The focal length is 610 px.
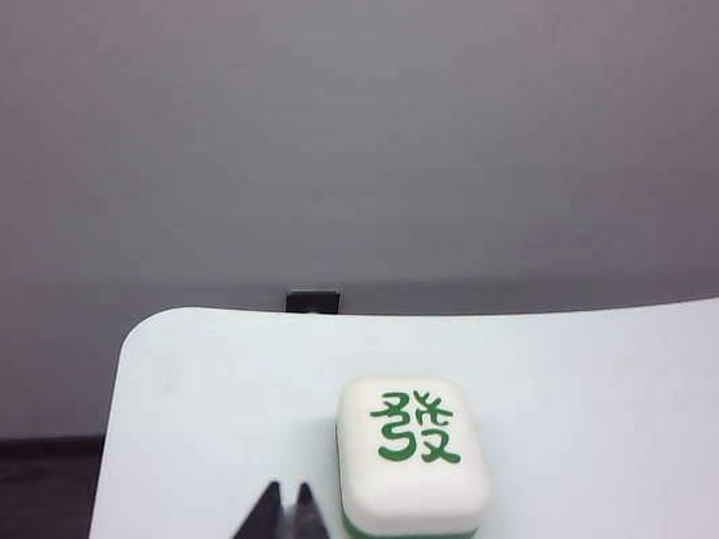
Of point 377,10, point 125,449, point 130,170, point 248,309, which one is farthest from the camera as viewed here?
point 248,309

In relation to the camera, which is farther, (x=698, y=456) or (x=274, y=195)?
(x=274, y=195)

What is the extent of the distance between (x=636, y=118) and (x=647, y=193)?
0.468 ft

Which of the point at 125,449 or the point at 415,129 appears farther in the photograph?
the point at 415,129

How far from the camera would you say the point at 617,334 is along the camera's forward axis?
564 millimetres

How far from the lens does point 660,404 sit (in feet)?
1.657

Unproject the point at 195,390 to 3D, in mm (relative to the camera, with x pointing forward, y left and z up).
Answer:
(458, 124, -92)

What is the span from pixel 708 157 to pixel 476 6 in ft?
1.503

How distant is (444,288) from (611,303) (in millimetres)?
324

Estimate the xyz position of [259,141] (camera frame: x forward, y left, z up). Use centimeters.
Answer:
(79.7, 13.2, 16.9)

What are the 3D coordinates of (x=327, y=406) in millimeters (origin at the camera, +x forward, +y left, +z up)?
(462, 24, -104)

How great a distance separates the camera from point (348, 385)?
41.2 cm

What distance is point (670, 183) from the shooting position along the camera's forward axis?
95.0 centimetres

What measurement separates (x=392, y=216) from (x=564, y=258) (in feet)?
1.037

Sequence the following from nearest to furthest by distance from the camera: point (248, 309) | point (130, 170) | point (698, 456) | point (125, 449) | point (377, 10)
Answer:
point (125, 449) → point (698, 456) → point (377, 10) → point (130, 170) → point (248, 309)

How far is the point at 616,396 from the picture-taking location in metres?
0.507

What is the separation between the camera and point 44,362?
39.15 inches

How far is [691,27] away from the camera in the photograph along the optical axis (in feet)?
2.585

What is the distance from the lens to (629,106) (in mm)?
852

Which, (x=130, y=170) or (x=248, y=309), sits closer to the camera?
(x=130, y=170)

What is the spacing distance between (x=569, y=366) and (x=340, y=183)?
0.441 meters

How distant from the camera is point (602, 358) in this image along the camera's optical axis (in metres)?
0.538

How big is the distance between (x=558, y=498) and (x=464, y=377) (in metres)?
0.115
